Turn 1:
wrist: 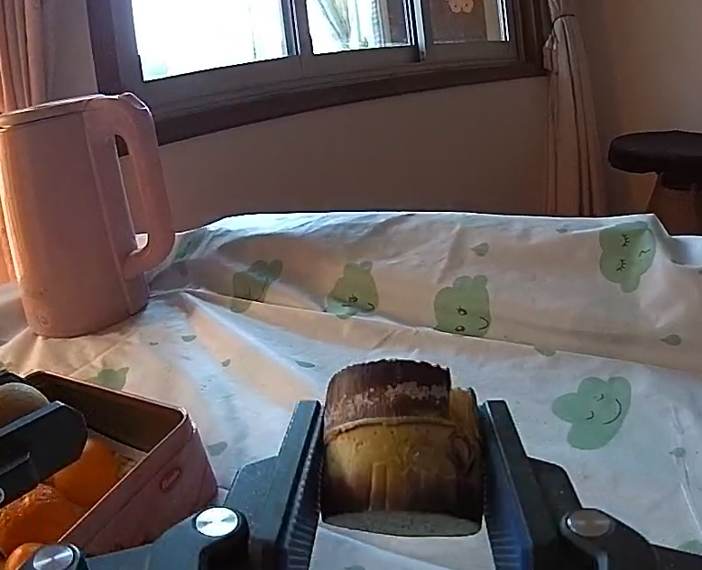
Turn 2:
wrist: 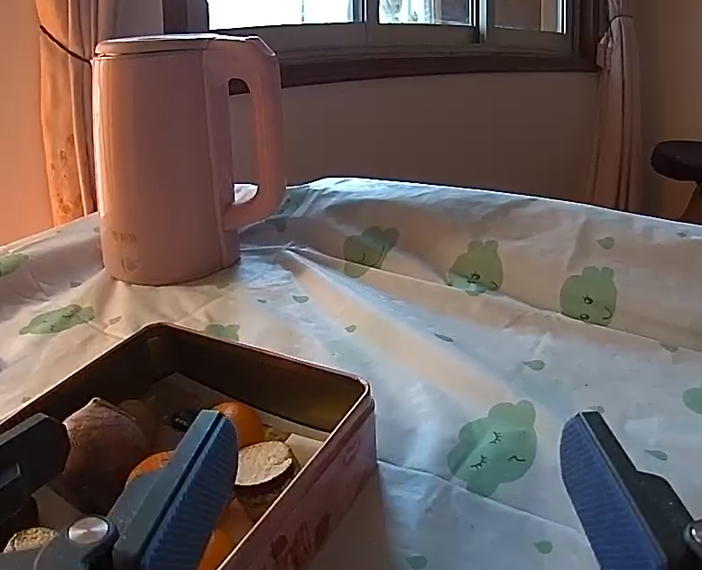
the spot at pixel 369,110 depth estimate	1.456 m
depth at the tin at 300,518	0.202 m
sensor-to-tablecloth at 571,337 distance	0.358 m
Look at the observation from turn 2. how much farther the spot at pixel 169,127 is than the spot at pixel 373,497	0.185 m
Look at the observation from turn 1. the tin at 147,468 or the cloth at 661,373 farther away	the cloth
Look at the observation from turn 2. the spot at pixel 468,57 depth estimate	1.620 m
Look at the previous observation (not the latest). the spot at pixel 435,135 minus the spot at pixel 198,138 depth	0.514 m
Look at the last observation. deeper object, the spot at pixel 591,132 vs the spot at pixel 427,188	the spot at pixel 591,132
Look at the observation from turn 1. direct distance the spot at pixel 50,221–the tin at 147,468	0.317 m
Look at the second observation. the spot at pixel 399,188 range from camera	0.503 m
